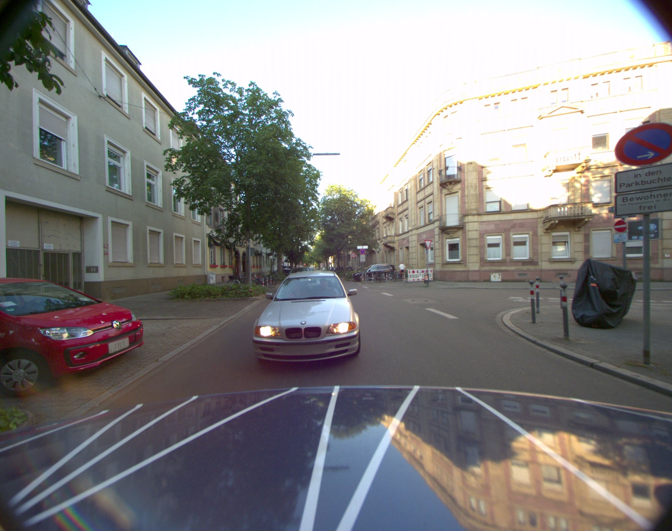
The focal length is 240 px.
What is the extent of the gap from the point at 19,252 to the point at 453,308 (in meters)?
15.3

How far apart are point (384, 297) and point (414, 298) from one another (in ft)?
4.65

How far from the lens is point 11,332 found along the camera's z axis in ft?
9.70

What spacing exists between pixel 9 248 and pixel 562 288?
18.0 m

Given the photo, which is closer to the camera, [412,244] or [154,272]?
[154,272]

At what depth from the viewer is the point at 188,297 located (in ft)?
37.7

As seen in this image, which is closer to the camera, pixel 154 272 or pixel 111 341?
pixel 111 341

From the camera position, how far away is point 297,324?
3.68 m

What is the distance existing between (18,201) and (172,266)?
833 cm

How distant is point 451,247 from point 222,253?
75.4 feet

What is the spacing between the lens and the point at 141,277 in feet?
42.0

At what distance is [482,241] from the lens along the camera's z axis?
17.6 m

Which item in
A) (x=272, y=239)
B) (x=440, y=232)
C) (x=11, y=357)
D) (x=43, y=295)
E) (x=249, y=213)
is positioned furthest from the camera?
(x=272, y=239)

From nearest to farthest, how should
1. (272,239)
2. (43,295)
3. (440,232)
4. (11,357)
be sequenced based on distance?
(11,357)
(43,295)
(440,232)
(272,239)

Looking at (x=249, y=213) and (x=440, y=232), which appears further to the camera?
(x=440, y=232)

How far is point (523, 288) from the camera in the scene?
15.3 metres

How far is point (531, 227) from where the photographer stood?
1675cm

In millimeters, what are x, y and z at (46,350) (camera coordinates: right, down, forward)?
(-3801, 1070, 3086)

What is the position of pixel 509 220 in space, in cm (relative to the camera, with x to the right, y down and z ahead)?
(1249, -344, 1710)

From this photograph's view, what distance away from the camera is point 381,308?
8786 mm

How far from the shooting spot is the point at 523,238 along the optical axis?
1702 centimetres

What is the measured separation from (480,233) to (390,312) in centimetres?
1369

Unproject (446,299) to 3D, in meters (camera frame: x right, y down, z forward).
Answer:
(5.08, 1.43, 10.94)
